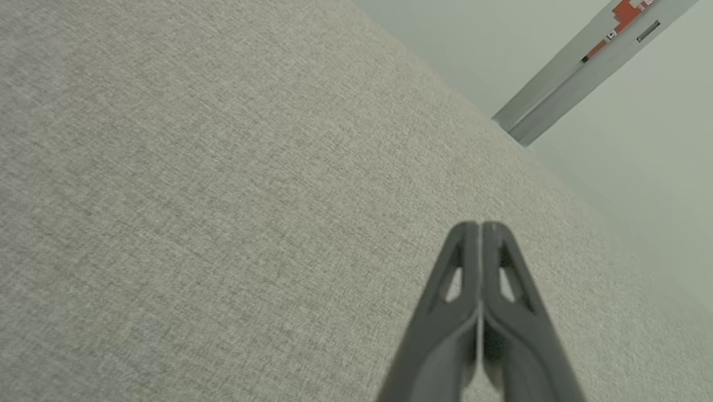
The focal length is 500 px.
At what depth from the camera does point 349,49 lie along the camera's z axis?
0.348 metres

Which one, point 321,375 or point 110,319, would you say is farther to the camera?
point 321,375

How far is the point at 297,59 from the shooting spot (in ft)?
0.990

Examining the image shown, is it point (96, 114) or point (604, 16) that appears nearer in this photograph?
point (96, 114)

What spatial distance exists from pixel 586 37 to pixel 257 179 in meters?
0.587

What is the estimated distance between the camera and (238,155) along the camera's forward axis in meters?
0.232

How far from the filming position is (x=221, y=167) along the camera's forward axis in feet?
0.733

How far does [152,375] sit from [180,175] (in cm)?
7.8

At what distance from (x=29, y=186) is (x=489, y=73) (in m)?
0.638

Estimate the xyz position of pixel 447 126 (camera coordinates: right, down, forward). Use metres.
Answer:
(0.066, -0.054, 0.358)

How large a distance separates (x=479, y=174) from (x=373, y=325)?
0.163 metres

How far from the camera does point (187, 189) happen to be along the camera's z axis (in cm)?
20.9

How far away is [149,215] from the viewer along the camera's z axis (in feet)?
0.639

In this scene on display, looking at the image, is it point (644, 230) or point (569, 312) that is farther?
point (644, 230)

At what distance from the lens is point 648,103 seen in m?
0.664

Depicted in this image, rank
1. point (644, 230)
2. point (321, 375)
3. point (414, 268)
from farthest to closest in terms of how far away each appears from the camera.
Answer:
point (644, 230) → point (414, 268) → point (321, 375)

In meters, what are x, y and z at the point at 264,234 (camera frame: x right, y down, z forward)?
(-0.036, 0.013, 0.214)

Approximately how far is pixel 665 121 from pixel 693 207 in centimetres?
17.4

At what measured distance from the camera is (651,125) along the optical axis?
68.0cm

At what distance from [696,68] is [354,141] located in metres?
0.594

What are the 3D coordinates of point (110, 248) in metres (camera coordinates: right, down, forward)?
(-0.079, 0.016, 0.181)

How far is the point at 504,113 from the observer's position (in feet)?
2.438

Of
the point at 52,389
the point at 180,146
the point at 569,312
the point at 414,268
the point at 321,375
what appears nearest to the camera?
the point at 52,389
